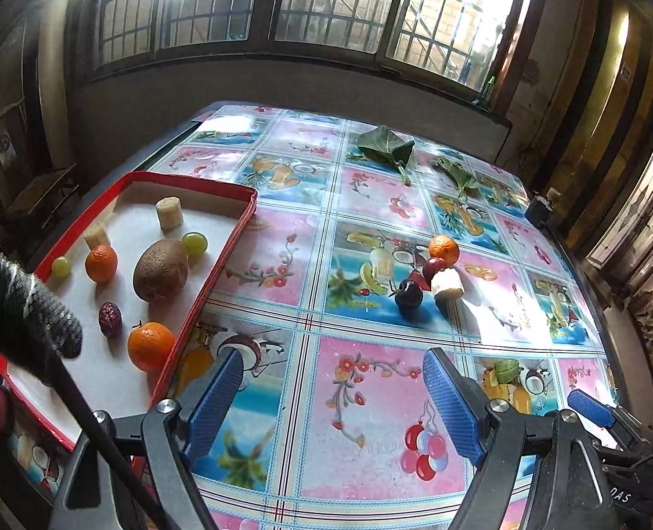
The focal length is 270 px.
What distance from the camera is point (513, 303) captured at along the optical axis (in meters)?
0.275

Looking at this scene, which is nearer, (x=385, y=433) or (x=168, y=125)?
(x=385, y=433)

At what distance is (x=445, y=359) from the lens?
9.9cm

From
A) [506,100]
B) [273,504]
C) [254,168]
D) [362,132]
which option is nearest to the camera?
[273,504]

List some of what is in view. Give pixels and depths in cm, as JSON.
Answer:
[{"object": "red tray", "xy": [232, 243], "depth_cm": 22.6}, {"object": "dark jar", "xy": [540, 209], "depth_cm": 42.4}, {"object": "red date", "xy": [110, 318], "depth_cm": 15.8}, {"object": "kiwi", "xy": [160, 270], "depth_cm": 17.6}, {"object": "dark plum", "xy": [408, 293], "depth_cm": 23.2}]

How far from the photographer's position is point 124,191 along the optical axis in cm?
27.7

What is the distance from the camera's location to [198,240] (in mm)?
231

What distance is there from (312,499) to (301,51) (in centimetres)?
151.1

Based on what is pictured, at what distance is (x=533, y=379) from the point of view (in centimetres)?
20.4

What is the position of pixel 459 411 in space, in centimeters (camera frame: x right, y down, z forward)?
(4.4, 4.8, 7.2)

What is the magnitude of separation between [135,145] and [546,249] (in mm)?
1905

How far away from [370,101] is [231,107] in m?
0.831

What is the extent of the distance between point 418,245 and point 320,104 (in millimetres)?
1129

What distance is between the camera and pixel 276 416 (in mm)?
161

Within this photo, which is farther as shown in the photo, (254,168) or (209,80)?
(209,80)

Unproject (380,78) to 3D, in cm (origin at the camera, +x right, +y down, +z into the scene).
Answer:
(24.7, -87.7, 103.2)

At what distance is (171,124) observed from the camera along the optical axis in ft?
3.839

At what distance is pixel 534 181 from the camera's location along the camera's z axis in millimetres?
1164
